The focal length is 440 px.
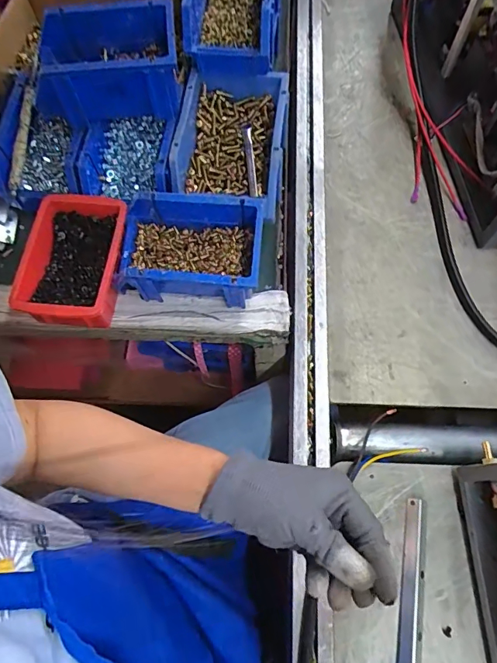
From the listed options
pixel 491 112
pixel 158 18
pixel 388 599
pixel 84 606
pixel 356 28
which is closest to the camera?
pixel 84 606

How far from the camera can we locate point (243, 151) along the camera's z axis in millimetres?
538

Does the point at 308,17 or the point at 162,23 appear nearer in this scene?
the point at 162,23

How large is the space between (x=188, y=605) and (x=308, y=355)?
1.014ft

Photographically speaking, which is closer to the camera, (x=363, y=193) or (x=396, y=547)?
(x=396, y=547)

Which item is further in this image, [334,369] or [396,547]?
[334,369]

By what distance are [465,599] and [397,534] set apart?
84mm

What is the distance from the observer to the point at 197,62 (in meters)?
0.531

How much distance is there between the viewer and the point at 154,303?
1.678 feet

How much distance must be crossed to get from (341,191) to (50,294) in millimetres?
387

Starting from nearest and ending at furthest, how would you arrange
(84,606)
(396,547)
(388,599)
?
(84,606)
(388,599)
(396,547)

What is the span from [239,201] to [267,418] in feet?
0.902

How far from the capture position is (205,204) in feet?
1.566

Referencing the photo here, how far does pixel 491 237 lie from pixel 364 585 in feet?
1.402

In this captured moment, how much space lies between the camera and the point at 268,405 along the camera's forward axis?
57.6 cm

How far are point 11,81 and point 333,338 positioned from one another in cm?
51.3

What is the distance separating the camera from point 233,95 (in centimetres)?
55.9

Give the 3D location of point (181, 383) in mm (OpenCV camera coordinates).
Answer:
(-126, 100, 828)

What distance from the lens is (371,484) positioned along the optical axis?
1.511ft

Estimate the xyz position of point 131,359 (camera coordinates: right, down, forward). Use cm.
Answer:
(-20.4, 4.9, 76.4)

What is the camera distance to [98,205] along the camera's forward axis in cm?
50.8

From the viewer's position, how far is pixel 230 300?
49.6cm

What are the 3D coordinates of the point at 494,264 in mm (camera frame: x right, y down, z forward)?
(310, -84, 548)
